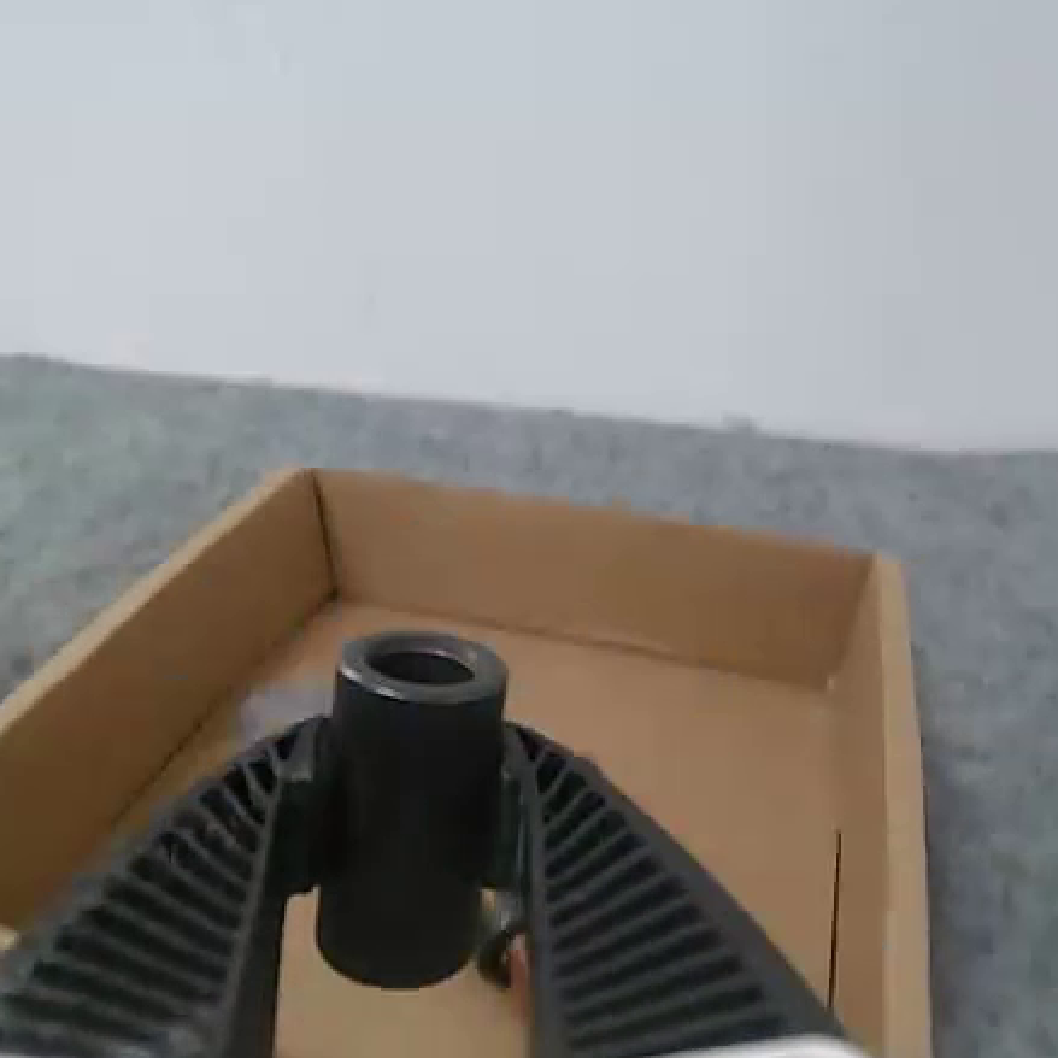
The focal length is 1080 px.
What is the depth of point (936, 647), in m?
0.277
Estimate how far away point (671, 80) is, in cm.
34.7
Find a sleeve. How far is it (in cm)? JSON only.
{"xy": [413, 796], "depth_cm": 11.0}
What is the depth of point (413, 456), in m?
0.374
